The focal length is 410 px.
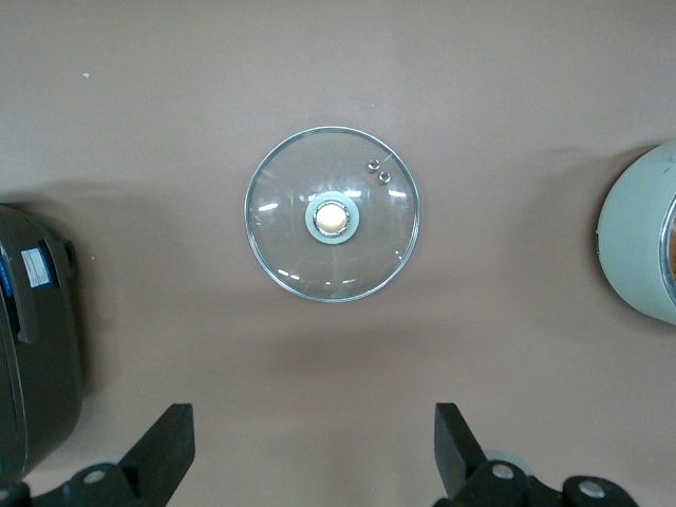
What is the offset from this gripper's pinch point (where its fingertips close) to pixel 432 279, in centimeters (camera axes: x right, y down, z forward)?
(13.9, -3.2, 41.5)

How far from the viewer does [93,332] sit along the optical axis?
1.932 feet

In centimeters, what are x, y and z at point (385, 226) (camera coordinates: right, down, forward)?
(6.0, -4.4, 56.7)

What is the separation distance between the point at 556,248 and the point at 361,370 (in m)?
0.326

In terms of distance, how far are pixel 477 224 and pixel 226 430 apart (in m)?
0.477

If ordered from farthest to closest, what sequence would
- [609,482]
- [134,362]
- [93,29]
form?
[134,362] → [93,29] → [609,482]

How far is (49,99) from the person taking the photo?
1.766ft

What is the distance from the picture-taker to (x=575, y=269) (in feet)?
1.897

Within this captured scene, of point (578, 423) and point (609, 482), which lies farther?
point (578, 423)

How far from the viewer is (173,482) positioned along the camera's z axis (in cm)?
13.2

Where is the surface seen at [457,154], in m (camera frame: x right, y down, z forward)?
(0.158, -0.140, 0.553)

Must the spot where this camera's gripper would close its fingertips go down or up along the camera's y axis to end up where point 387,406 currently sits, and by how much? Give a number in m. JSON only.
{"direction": "down", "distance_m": 0.158}

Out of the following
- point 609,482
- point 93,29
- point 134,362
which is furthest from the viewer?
point 134,362

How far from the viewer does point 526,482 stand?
0.100m

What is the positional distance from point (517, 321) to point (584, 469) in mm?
266

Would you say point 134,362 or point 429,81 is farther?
point 134,362

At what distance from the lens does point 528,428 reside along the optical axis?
2.018 ft

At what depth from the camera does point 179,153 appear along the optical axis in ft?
1.806

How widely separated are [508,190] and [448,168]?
8.9 centimetres

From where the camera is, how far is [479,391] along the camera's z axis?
0.606m

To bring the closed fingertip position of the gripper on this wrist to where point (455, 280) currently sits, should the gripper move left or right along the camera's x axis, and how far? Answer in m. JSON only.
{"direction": "right", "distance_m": 0.173}

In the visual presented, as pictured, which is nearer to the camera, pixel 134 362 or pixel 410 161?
pixel 410 161

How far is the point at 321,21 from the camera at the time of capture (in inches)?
20.69

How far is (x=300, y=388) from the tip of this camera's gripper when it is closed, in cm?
46.1

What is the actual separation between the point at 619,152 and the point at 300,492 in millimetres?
678

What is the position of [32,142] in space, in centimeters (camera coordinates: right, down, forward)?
(-41.6, -15.6, 54.7)

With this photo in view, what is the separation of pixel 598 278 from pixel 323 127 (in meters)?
0.442
